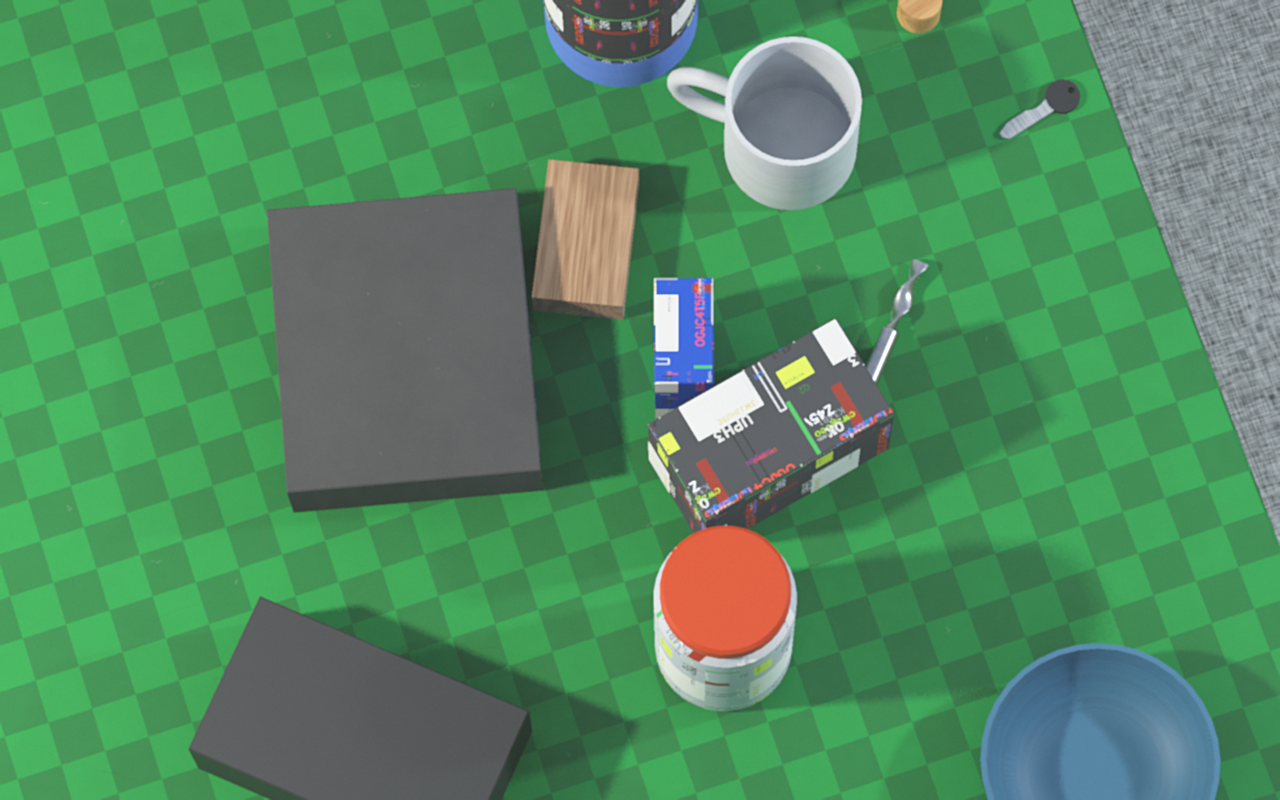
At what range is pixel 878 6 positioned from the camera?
273.5 cm

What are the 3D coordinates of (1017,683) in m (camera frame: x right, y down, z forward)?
(0.206, 0.155, 2.591)

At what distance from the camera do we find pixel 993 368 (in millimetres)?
2676

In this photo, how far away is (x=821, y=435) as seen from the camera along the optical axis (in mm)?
2586

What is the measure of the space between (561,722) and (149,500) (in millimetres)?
264

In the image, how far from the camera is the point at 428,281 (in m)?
2.64

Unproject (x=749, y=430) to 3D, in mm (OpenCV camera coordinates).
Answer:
(60, 17, 2588)

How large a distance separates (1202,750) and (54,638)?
2.092 feet

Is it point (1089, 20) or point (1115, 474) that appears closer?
point (1115, 474)

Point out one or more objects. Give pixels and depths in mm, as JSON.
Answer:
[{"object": "block", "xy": [585, 239], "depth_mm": 2671}, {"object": "box", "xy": [682, 341], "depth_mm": 2606}]

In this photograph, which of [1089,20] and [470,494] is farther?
[1089,20]

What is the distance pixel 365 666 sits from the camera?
8.450ft

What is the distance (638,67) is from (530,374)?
0.642 ft

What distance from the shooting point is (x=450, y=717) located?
256.8cm

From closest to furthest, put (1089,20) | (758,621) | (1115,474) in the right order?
(758,621)
(1115,474)
(1089,20)

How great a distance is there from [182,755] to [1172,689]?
546 millimetres

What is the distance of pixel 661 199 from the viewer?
106.48 inches

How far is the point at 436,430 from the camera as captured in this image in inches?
103.20
